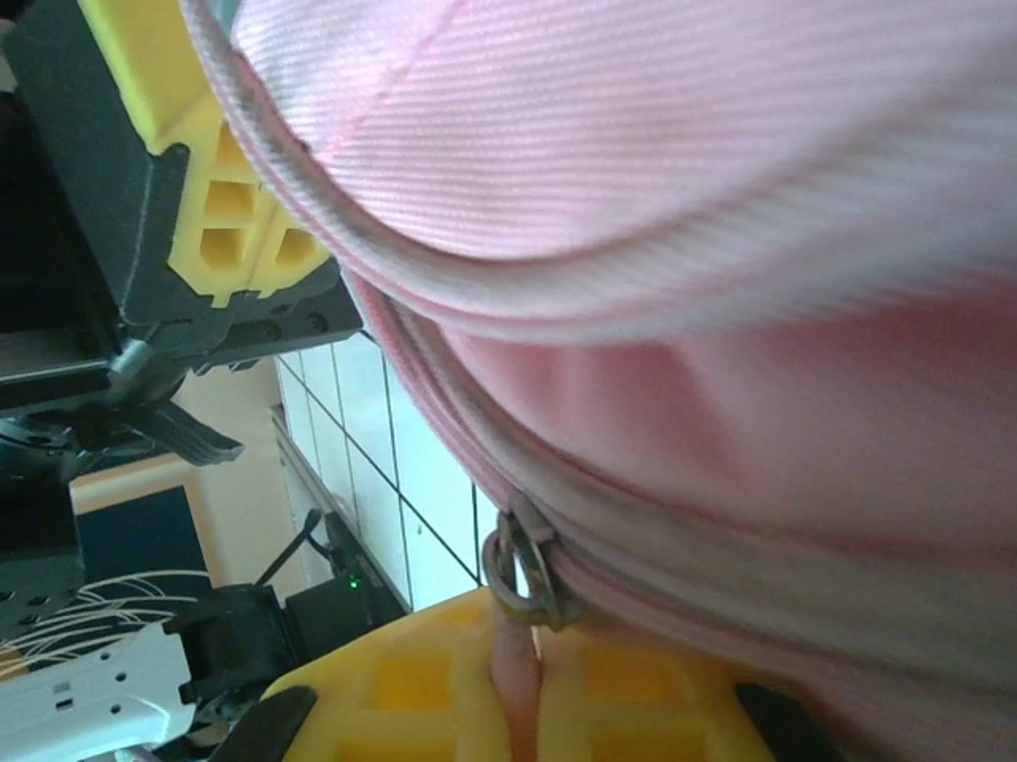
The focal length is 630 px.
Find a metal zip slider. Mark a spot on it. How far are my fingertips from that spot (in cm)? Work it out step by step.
Where the fingertips would meet: at (521, 619), depth ≈ 9.3 cm
Metal zip slider: at (520, 538), depth ≈ 8.0 cm
Ahead = object depth − fingertip depth = 8.0 − 9.3 = -1.3 cm
Right of the fingertips ≈ 0.0 cm
Down from the fingertips ≈ -1.5 cm
Straight-line distance = √(ahead² + right² + down²) = √((-1.3)² + 0.0² + (-1.5)²) = 2.0 cm
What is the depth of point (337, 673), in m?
0.066
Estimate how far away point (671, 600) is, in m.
0.068
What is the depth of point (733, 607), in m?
0.063
